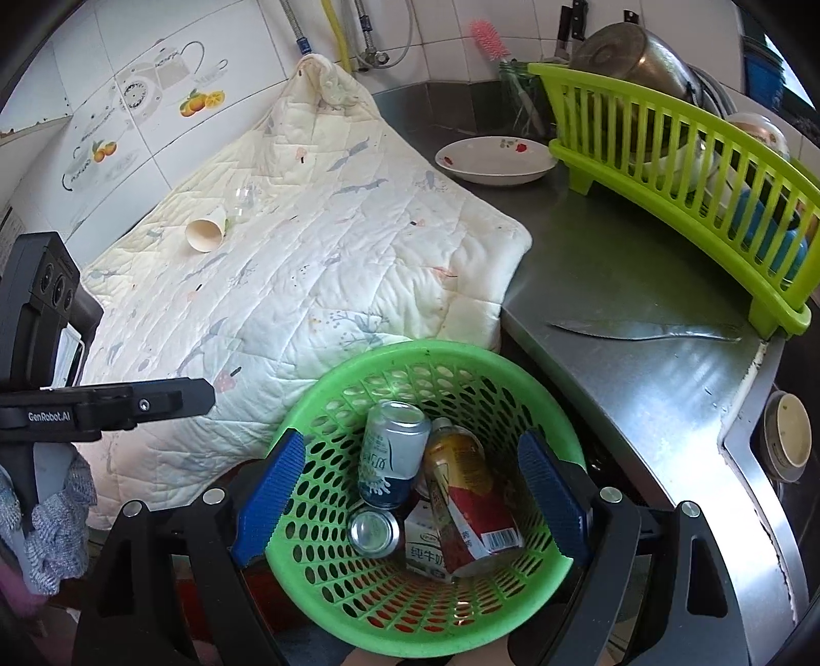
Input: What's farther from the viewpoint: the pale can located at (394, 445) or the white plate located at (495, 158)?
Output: The farther one is the white plate.
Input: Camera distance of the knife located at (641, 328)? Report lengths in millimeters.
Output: Looks like 216mm.
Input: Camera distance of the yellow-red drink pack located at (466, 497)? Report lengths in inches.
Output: Close to 10.2in.
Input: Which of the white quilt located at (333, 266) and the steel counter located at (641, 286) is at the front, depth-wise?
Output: Looks like the steel counter.
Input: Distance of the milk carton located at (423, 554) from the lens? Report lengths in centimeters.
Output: Close to 30.6cm.
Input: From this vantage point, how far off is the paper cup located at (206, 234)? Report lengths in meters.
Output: Approximately 0.456m.
